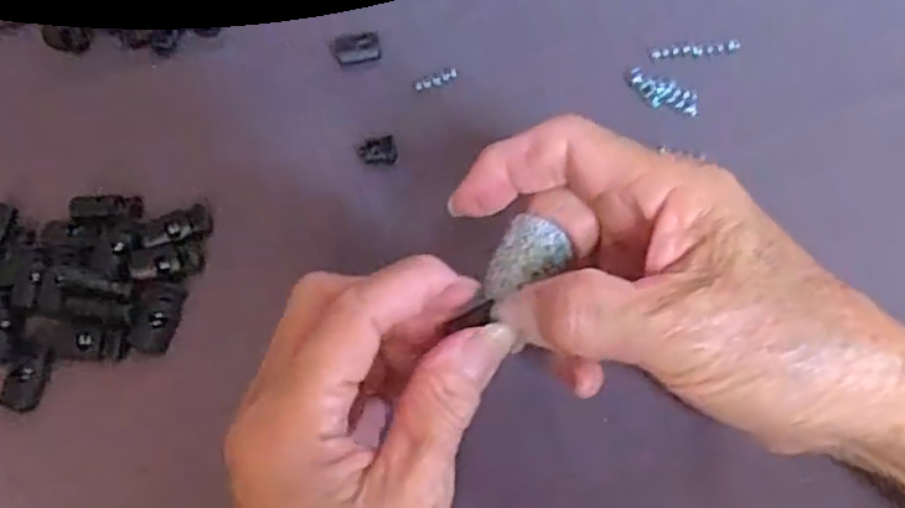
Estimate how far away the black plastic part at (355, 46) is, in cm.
36.5
